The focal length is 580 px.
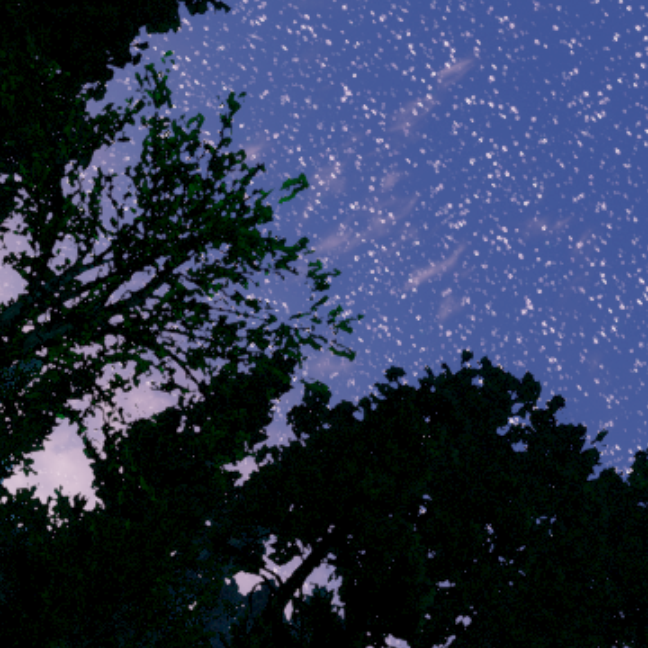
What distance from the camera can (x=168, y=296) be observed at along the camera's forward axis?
57.7 ft

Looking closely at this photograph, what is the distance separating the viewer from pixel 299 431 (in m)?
49.0

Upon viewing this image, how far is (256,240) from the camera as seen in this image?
17821mm

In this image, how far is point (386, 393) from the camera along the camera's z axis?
26.2 m
